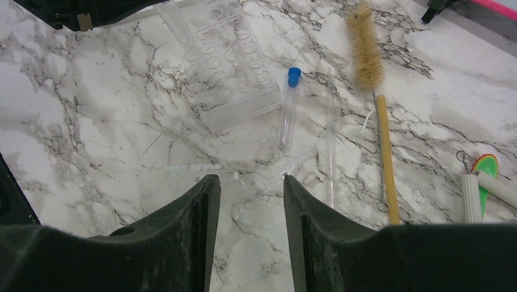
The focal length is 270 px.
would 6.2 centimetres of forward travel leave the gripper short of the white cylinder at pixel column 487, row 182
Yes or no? no
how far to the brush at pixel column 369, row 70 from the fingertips Distance from the claw tips to the brush at pixel column 369, row 70 is estimated at 170 millimetres.
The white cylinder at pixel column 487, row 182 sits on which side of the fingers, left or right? Relative to the gripper, the white cylinder at pixel column 487, row 182 is on the right.
